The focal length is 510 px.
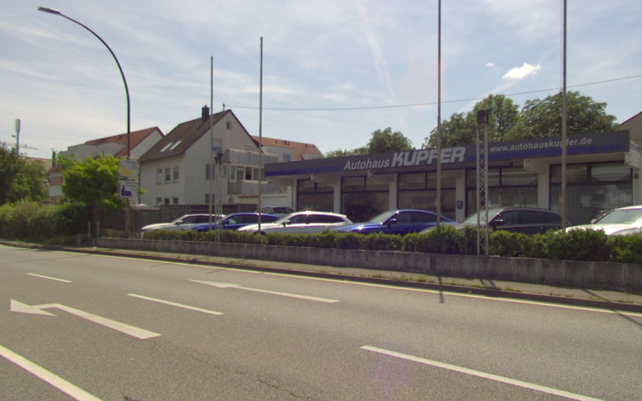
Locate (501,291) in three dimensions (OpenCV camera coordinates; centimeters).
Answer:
(311, 152, 857)

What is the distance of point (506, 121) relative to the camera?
214 feet

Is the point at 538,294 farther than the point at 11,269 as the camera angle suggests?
No

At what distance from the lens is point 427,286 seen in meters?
9.70

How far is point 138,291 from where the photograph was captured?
1024 cm

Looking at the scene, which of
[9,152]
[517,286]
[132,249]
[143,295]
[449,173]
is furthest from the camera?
[9,152]

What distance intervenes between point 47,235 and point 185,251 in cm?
1409

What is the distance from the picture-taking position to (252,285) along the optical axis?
10.8 meters

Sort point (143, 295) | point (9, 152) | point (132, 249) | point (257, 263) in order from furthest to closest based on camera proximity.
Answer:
point (9, 152) → point (132, 249) → point (257, 263) → point (143, 295)

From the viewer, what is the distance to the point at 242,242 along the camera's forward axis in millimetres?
17041

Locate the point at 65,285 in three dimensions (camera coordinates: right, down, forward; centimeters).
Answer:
(-549, 180, 1127)

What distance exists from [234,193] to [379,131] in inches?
766

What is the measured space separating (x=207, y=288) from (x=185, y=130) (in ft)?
154

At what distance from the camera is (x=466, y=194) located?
2417cm

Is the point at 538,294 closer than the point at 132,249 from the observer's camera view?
Yes

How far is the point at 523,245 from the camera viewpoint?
10.1m

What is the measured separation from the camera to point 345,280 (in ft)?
36.9

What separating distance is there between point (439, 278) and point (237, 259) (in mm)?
7763

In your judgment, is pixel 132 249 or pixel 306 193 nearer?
pixel 132 249

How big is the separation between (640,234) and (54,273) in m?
14.5

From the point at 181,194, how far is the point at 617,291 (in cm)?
4382

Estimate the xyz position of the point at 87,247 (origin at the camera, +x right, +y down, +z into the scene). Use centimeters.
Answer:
(-1112, 217, 2495)

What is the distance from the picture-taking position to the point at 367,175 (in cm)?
2770
